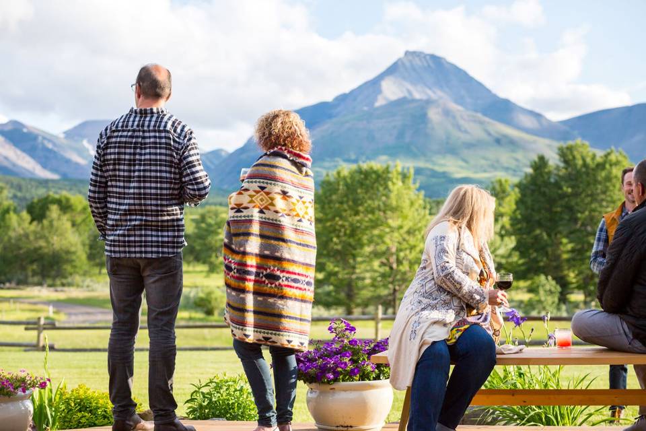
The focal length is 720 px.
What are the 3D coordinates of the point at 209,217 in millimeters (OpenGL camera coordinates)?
(-11824, -175, -75000)

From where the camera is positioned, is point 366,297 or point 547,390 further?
point 366,297

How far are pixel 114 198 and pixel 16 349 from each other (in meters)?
16.6

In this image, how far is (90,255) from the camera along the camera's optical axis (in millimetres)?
65375

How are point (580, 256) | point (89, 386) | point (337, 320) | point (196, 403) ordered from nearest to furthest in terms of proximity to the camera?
point (337, 320)
point (196, 403)
point (89, 386)
point (580, 256)

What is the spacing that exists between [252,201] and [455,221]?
1083mm

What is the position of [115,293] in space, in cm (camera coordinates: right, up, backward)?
(-116, -44, -404)

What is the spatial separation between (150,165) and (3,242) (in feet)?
211

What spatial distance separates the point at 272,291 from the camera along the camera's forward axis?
383cm

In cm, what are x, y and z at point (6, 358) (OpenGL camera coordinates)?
(-697, -315, -1583)

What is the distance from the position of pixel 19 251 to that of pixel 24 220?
7.06 m

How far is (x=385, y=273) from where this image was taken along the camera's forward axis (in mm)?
37031

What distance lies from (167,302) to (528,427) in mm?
2449

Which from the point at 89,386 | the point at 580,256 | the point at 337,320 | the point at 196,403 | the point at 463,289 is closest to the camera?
the point at 463,289

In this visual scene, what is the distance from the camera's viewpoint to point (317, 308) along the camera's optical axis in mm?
37500

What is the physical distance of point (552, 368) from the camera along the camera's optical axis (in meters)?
6.84

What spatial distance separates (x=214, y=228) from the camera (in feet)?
229

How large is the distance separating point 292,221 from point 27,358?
554 inches

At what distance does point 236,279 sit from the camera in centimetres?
384

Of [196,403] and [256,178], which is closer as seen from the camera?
[256,178]

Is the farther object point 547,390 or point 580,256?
point 580,256

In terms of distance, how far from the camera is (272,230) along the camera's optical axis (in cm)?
385

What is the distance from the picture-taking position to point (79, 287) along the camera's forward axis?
205 feet
